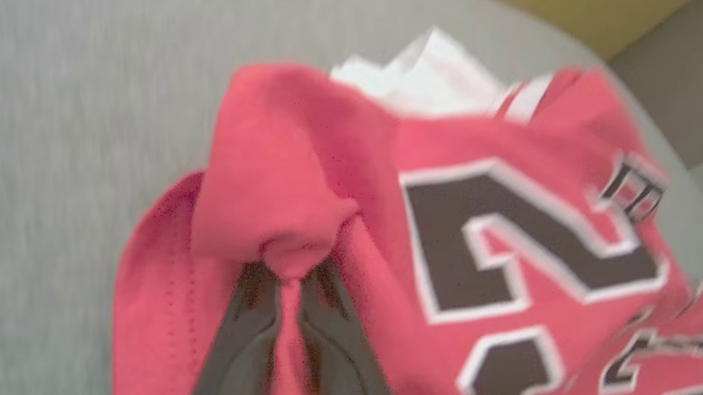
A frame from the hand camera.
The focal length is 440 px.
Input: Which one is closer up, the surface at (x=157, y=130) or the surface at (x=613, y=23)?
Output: The surface at (x=157, y=130).
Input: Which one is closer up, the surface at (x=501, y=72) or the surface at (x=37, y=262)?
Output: The surface at (x=37, y=262).
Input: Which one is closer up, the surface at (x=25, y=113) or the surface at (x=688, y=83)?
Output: The surface at (x=25, y=113).
